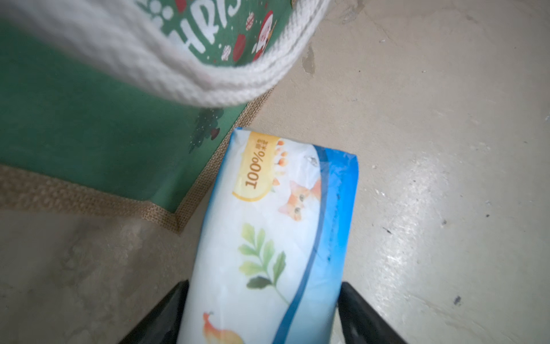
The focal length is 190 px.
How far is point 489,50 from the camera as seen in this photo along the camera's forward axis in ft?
0.63

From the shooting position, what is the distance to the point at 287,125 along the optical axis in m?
0.19

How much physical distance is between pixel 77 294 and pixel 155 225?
9.2 centimetres

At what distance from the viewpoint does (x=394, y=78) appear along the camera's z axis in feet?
0.63

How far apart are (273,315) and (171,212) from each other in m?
0.14

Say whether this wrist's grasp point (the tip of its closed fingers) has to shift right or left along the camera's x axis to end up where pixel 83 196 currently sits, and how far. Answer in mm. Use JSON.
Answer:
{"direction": "left", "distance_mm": 88}

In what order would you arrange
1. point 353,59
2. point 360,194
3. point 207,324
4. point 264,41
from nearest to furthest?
point 207,324 → point 264,41 → point 360,194 → point 353,59

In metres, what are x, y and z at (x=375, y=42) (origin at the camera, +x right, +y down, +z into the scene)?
(0.114, -0.122, 0.200)

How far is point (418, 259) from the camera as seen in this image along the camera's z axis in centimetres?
16.1

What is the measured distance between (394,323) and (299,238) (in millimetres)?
148

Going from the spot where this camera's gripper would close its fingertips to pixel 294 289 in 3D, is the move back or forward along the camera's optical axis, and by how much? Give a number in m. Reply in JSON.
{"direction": "back", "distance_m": 0.024}

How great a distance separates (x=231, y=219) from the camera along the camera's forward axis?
7.6 centimetres

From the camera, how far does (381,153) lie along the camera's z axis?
17.9cm

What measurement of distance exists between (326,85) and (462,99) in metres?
0.13

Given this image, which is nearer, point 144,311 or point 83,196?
point 83,196

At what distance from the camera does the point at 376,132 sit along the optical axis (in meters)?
0.18

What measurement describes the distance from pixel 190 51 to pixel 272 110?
0.12m

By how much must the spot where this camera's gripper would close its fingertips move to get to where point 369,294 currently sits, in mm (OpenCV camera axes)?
(85, 48, 62)

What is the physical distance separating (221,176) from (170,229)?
0.427 feet

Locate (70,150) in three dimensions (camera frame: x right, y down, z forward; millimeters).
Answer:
(-74, -6, 72)

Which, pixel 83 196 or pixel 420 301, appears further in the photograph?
pixel 420 301

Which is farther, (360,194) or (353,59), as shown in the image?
(353,59)

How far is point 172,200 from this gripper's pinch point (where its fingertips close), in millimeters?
116

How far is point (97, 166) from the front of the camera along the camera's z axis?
87 mm

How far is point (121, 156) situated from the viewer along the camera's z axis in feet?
0.31

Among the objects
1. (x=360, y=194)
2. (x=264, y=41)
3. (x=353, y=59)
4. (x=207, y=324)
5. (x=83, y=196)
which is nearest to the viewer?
(x=207, y=324)

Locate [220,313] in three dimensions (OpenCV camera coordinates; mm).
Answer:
(-16, 48, 67)
